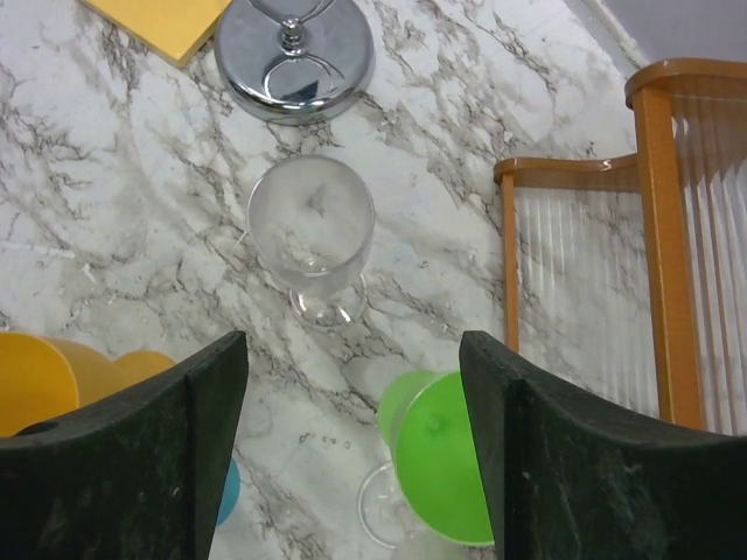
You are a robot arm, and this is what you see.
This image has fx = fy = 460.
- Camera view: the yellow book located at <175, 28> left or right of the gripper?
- left
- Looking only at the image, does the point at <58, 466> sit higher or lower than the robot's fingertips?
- lower
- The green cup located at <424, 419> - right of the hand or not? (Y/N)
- Y
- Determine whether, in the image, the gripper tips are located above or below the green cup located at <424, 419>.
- above
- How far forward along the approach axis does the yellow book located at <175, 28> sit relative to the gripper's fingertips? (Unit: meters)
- 0.368 meters
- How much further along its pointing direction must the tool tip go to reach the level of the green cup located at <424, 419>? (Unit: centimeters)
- 1.4 centimeters
